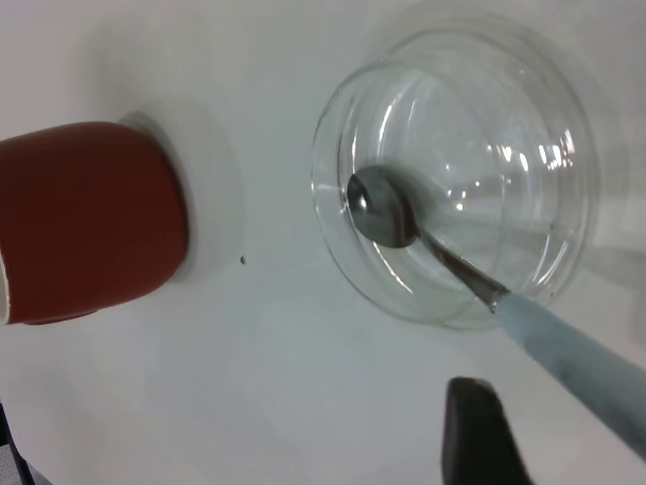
The distance from the camera to the spot at (189,298) comes out to 13.7 in.
The depth of the spot at (295,122) is 9.5 in.
From the lens, the spot at (435,194) is about 7.8 in away.
Between the spot at (224,461) and the spot at (631,74), the nearer to the camera turns out to be the spot at (631,74).
The spot at (194,350) appears at a camera distance of 14.1 in.
From where the picture was taken, the spot at (364,275) is about 9.2 in away.
